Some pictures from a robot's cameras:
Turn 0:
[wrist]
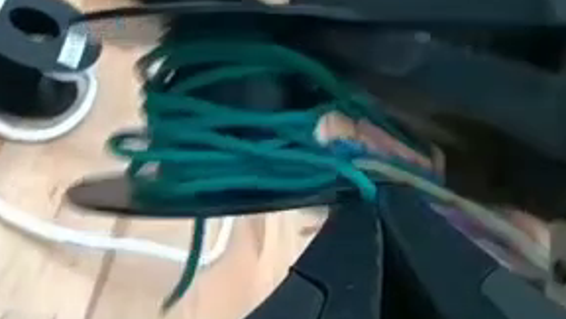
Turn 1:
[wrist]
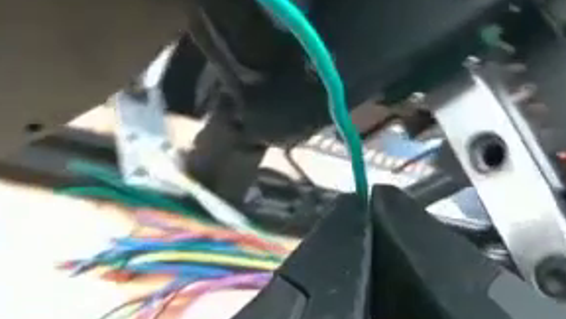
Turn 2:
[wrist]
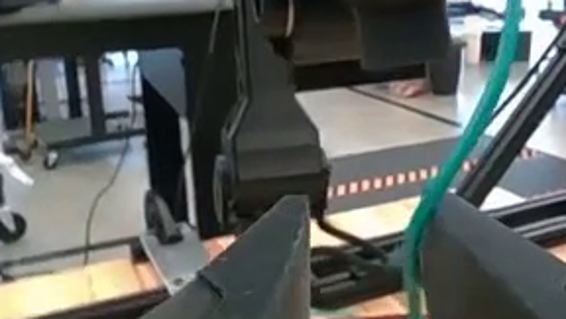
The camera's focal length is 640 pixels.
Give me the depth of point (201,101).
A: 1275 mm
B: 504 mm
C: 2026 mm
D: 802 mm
D
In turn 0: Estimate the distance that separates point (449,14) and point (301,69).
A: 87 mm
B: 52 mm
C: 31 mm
C
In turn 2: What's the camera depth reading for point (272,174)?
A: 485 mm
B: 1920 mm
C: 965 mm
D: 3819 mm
A
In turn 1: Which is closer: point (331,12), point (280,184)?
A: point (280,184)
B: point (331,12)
B
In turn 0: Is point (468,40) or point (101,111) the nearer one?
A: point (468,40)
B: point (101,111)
A
